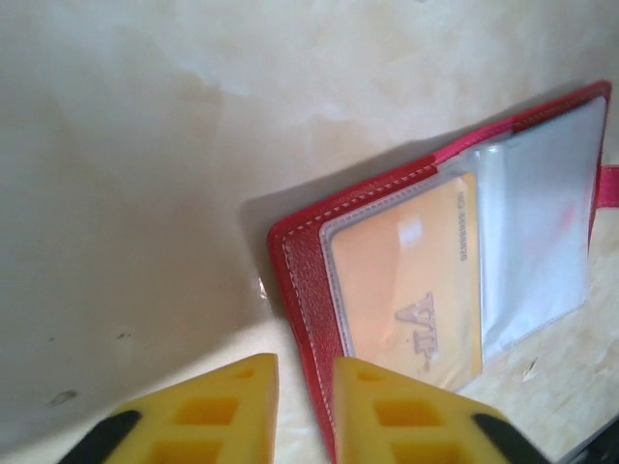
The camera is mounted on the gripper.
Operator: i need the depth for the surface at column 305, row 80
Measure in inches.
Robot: Approximately 3.6 in.
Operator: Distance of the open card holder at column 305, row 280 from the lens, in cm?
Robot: Approximately 9.9 cm.
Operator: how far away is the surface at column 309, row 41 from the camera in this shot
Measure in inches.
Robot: Approximately 3.6 in.
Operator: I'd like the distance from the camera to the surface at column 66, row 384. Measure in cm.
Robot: Approximately 8.4 cm.
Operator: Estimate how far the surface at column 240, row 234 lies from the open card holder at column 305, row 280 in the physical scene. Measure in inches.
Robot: Approximately 0.8 in.
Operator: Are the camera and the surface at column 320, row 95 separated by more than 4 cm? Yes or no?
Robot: Yes.
